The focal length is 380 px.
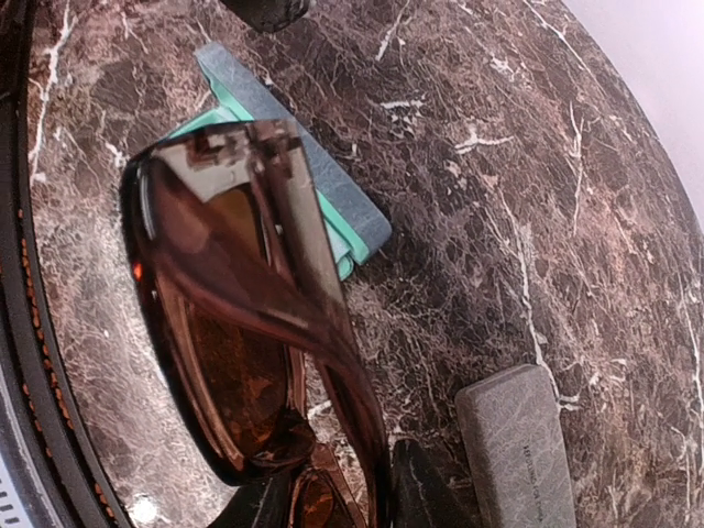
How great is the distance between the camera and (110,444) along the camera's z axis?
201 mm

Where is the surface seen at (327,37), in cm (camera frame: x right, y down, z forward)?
(-1.3, -20.9, 30.5)

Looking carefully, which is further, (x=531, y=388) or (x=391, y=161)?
(x=391, y=161)

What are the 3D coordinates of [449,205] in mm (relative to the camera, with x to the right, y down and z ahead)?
(84, -46, 283)

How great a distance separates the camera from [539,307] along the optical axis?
27.7cm

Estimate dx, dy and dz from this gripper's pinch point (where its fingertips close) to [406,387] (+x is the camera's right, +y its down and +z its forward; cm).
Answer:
(4.4, 3.2, 15.1)

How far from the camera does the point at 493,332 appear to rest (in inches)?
10.41

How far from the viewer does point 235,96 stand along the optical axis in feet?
0.596

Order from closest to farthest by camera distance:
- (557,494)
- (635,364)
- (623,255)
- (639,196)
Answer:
1. (557,494)
2. (635,364)
3. (623,255)
4. (639,196)

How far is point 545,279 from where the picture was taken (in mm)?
283

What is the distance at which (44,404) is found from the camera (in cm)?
19.7

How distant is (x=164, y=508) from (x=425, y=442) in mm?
185

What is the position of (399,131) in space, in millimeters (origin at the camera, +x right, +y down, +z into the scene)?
(47, -108, 292)

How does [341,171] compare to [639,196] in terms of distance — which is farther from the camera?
[639,196]

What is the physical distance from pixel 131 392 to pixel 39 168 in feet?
0.645

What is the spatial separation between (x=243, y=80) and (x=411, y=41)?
220 mm

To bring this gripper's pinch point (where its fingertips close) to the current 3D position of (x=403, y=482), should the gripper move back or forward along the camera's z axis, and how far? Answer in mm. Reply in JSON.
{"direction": "back", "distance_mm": 20}

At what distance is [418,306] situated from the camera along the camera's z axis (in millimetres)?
259

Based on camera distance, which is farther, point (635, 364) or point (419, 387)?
point (635, 364)

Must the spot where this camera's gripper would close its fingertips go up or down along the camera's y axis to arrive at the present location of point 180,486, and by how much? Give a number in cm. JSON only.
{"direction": "down", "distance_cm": 9.4}

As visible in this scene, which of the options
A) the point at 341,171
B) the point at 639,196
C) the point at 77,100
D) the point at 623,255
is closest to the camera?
the point at 341,171

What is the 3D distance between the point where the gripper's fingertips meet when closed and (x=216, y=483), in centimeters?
16.8

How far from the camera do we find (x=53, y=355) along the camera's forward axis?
20.7cm

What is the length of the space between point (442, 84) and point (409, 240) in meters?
0.161

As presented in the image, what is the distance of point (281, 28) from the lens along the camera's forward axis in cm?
9.4

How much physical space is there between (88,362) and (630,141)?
23.34 inches

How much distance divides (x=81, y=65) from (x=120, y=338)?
25.6cm
